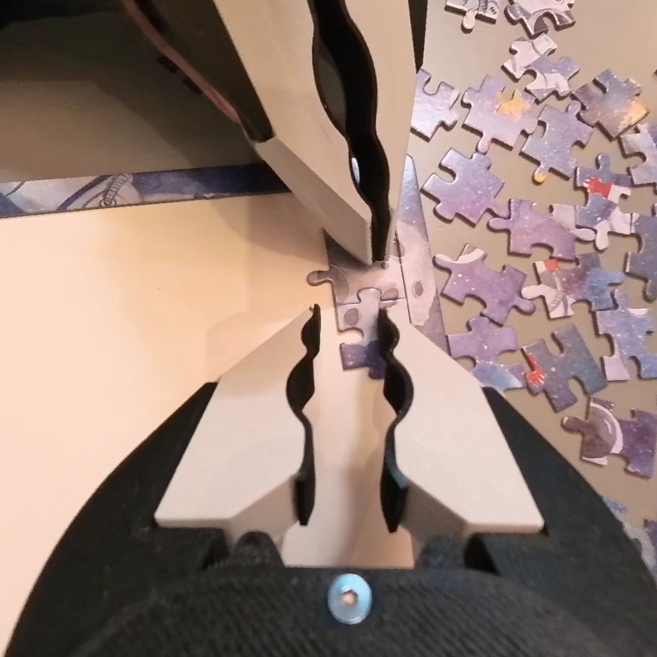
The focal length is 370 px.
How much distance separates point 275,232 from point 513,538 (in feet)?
0.467

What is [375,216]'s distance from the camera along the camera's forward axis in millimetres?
143

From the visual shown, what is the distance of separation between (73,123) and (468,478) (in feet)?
0.691

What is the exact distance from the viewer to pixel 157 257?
0.162m

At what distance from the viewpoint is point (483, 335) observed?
0.157 metres

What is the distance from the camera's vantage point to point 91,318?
0.511 ft

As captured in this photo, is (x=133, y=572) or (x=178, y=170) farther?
(x=178, y=170)

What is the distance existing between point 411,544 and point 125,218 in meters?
0.178

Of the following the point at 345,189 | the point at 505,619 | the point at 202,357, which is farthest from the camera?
the point at 202,357

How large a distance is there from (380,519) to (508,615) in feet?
0.337

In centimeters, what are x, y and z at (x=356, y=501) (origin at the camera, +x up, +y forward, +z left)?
(-6.9, 14.2, -1.1)

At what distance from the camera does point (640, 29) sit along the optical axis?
0.192 meters

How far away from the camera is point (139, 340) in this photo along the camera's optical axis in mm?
154

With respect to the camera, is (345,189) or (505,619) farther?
(345,189)

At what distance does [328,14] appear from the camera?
113 mm

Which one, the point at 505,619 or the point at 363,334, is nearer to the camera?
the point at 505,619

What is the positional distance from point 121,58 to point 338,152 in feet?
0.435

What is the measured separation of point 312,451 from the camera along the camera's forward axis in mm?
76

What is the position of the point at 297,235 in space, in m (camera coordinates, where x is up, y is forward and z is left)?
(0.040, 0.165, 0.013)

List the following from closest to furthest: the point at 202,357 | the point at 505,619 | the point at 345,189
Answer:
the point at 505,619 → the point at 345,189 → the point at 202,357

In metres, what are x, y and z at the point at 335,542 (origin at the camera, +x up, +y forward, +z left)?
(-0.083, 0.139, -0.003)

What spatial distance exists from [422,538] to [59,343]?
154 mm

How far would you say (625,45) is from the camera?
0.190 m
